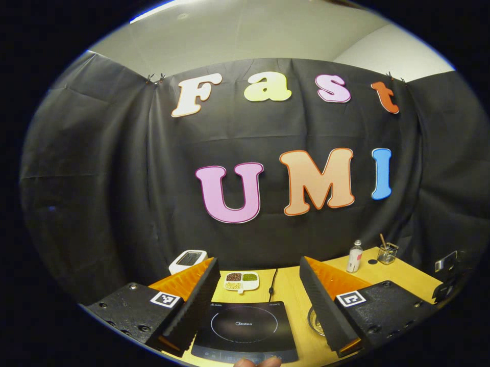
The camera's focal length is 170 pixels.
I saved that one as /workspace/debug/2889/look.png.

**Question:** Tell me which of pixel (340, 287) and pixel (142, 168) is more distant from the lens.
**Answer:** pixel (142, 168)

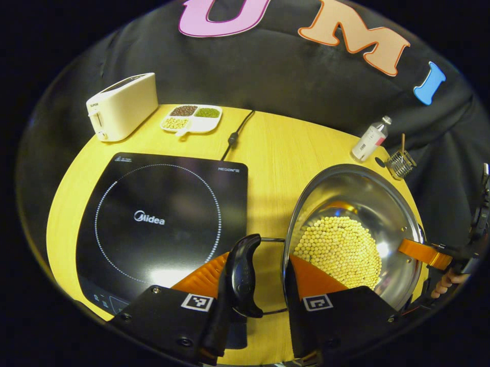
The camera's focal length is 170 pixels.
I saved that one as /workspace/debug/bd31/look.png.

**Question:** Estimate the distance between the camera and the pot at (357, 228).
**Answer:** ~7.8 inches

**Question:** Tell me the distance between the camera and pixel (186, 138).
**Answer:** ~13.9 inches

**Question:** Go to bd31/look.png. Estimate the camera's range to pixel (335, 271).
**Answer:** ~6.2 inches

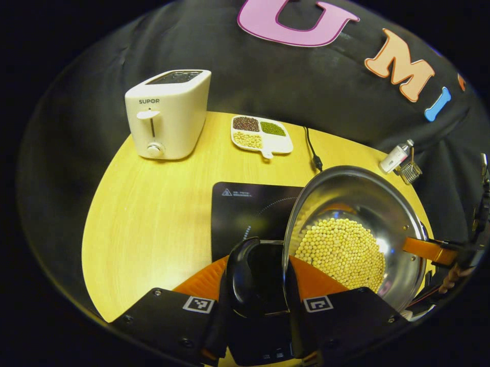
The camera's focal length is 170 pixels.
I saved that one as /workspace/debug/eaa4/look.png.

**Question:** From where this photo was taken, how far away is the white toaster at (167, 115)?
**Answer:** ~7.7 inches

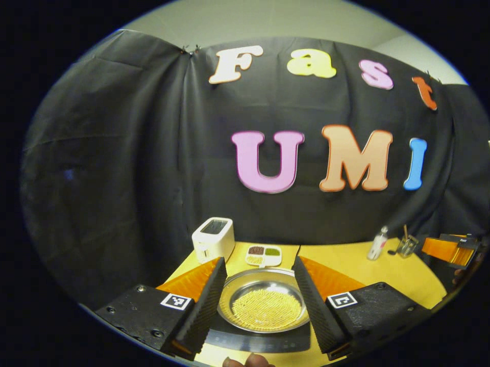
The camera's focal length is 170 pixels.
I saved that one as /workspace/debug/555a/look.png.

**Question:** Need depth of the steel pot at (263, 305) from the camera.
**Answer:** ~12.7 inches

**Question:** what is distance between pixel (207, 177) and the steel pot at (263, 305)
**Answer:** ~24.8 inches

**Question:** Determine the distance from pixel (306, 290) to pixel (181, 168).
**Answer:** ~30.7 inches

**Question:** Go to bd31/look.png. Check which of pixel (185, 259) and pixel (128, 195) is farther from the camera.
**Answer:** pixel (128, 195)

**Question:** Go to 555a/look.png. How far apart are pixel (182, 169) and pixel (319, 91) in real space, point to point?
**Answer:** ~29.0 inches

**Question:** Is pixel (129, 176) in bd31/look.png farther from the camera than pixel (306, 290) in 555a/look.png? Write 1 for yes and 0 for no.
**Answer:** 1

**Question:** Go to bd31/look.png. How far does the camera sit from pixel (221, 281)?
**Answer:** ~3.6 inches

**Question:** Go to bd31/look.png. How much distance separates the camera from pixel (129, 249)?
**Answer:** ~5.9 inches

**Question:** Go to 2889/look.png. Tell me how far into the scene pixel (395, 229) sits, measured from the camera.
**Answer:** ~24.0 inches

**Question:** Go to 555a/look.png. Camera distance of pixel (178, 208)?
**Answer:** ~30.2 inches

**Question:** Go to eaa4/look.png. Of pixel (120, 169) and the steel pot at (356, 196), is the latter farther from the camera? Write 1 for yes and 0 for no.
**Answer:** 0

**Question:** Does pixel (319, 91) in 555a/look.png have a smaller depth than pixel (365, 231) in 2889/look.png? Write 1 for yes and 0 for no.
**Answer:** 1

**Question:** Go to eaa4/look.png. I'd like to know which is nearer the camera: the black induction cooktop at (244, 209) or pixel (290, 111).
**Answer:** the black induction cooktop at (244, 209)

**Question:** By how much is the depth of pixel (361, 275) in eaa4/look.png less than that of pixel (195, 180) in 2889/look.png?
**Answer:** 22.0 inches

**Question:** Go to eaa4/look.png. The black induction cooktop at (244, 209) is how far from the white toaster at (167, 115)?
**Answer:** ~7.3 inches

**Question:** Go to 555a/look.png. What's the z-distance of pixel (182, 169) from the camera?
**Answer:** ~29.8 inches

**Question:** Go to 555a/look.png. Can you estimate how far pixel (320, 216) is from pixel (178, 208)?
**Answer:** ~26.7 inches

